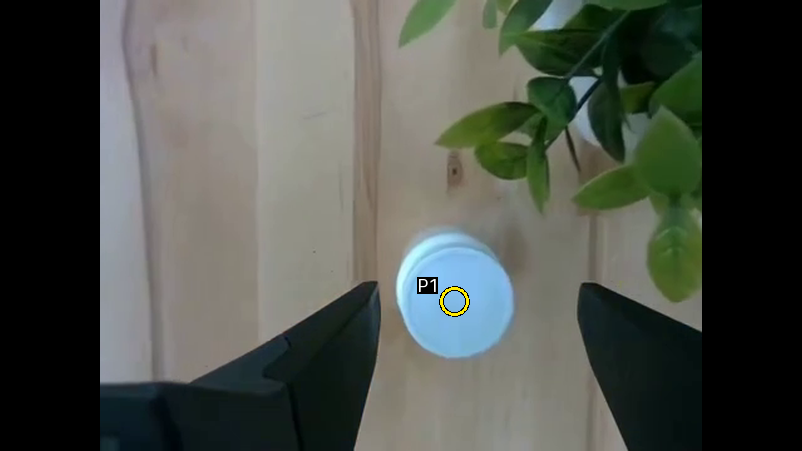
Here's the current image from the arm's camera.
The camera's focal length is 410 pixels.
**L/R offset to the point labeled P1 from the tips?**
Compared with the fingertips, the point labeled P1 sits off to the side by 0.3 in to the left.

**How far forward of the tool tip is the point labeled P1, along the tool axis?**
The approach-axis offset between the TCP and the point labeled P1 is 0.5 in.

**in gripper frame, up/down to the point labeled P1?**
The gripper's vertical error to the point labeled P1, expressed in its own frame, is 0.3 in down.

